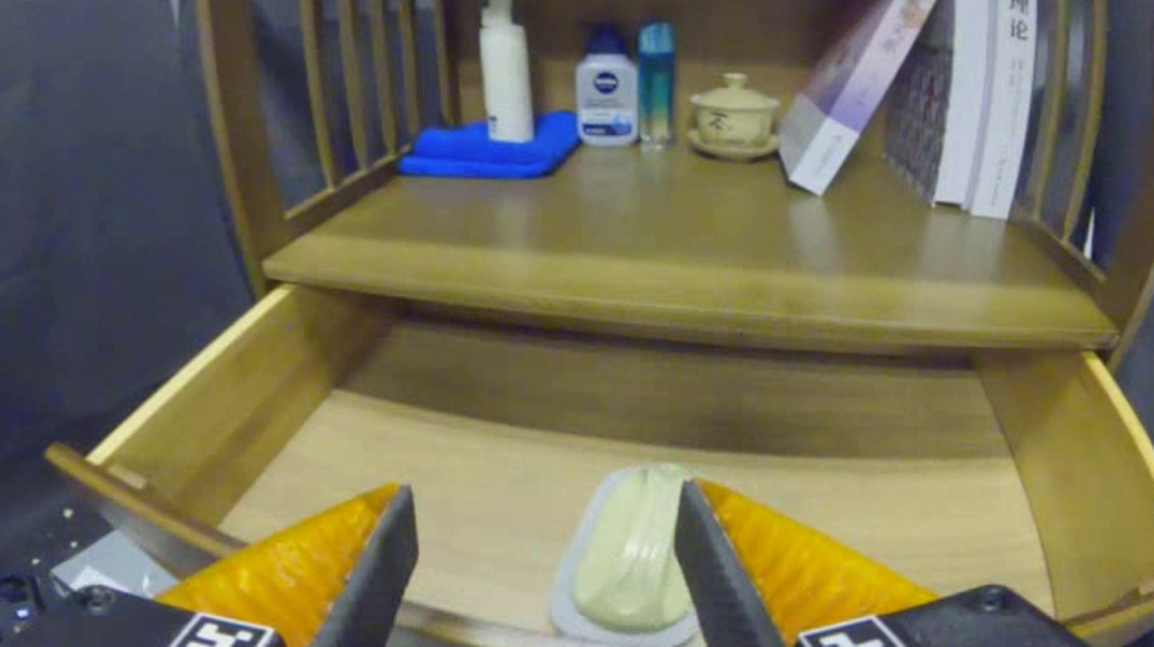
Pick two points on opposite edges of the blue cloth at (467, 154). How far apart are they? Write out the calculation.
Actual span ≈ 16.2 cm
Endpoints: (400, 163), (578, 140)
Span in the image = √((578 − 400)² + (163 − 140)²) = 179 px
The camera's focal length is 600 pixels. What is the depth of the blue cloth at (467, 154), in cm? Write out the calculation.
Distance from the camera = focal length × actual span / span in the image = 600 × 16.2 / 179 = 54.3 cm
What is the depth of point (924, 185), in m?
0.414
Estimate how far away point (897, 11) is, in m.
0.339
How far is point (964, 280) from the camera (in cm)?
29.2
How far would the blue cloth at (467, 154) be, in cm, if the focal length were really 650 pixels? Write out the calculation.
Distance from the camera = focal length × actual span / span in the image = 650 × 16.2 / 179 = 58.8 cm
